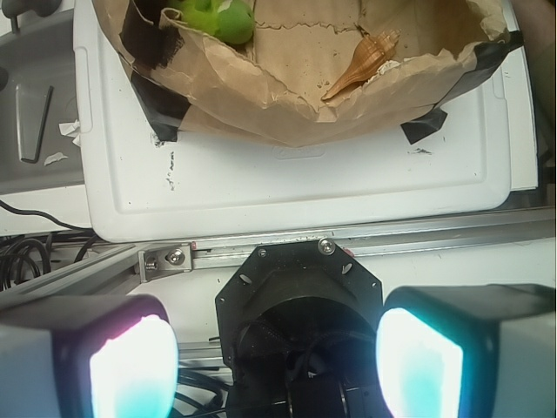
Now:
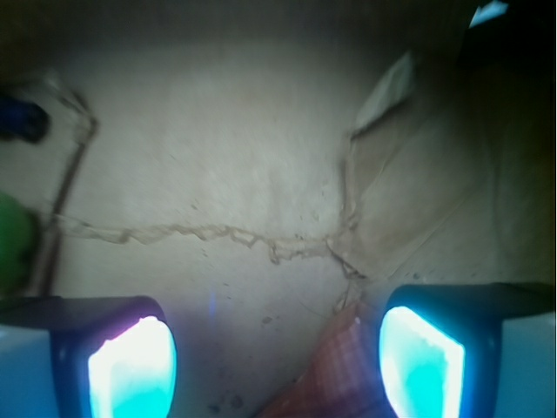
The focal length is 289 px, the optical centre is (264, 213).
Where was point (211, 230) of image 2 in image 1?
[316, 24]
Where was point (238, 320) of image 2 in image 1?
[327, 52]
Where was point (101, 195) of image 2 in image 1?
[274, 12]
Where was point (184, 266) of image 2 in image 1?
[307, 35]
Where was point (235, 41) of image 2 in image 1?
out of view
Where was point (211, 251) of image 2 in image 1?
[317, 31]
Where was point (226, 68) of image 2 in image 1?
out of view
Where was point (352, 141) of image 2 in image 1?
out of view
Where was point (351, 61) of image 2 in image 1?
out of view
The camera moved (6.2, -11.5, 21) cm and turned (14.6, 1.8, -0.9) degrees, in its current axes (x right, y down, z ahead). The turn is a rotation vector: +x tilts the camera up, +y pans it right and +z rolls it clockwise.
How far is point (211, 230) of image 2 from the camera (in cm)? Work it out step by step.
Match in image 1: (316, 24)
Lens distortion: too large to triangulate
Depth ≈ 9.9 cm
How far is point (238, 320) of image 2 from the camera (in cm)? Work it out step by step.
Match in image 1: (327, 52)
Lens distortion: small
Without the rotation = (327, 52) rotated by (-14.6, -1.8, 0.9) degrees = (314, 140)
Parallax in y = 140 - 320 = -180 px
Pixels from centre = 140 - 213 = -73 px
Depth = (focal length * move down - pixels from centre * move ahead) / parallax = (289 * (-11.5) - (-73) * 21) / (-180) = (-3323.5 - (-1533)) / (-180) = -1790.5 / (-180) = 9.9 cm
